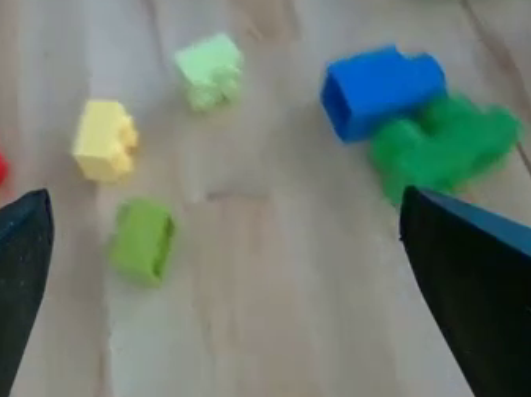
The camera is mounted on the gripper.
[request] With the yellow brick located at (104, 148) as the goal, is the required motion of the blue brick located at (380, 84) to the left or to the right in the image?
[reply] Left
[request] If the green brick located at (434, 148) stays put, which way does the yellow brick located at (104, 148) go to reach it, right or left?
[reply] Right
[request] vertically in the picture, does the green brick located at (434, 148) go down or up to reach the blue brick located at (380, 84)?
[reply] Up
